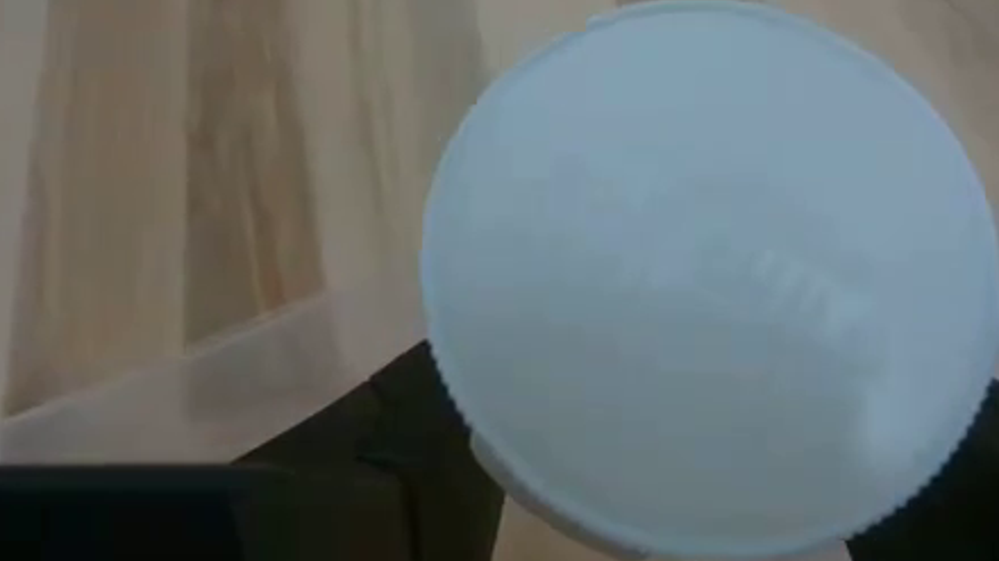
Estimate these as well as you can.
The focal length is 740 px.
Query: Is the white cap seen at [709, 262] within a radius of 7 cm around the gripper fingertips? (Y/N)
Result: Y.
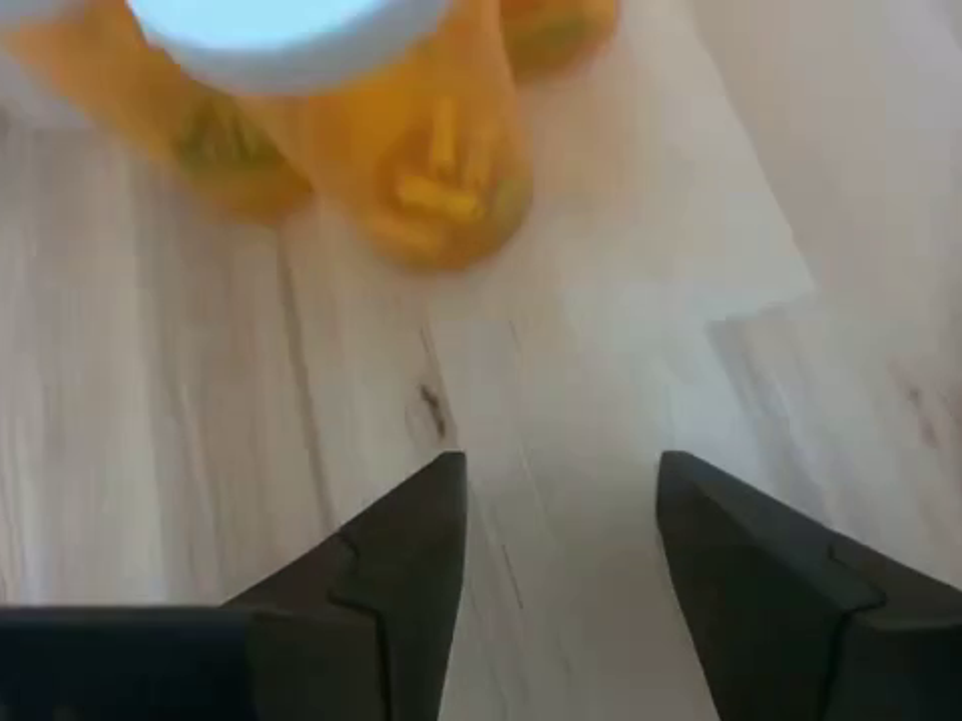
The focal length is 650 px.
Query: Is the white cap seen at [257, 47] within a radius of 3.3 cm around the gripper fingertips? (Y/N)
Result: N.
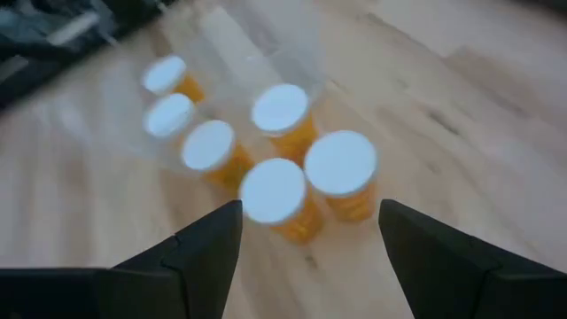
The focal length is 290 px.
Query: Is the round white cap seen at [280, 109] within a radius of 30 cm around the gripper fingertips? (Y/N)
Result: Y.
